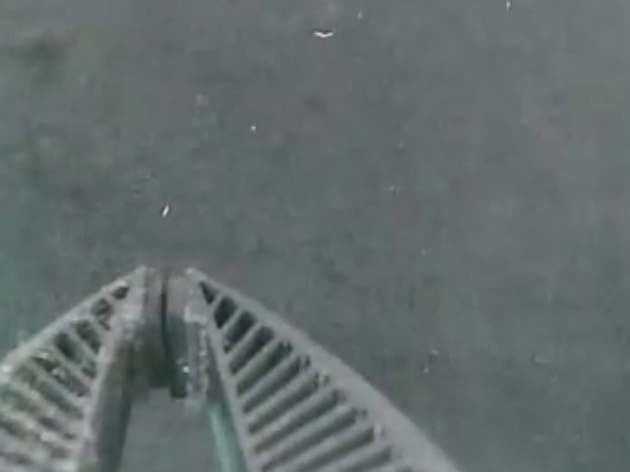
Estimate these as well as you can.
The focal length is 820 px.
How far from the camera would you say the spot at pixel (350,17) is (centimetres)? 24.9 cm.
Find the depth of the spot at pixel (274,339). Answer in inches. 4.4 in.
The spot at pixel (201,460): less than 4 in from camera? Nope.
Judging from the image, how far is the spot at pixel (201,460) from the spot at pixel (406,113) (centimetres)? 11.2 cm.
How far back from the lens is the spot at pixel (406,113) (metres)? 0.236 m.
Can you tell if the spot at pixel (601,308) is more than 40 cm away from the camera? Nope.
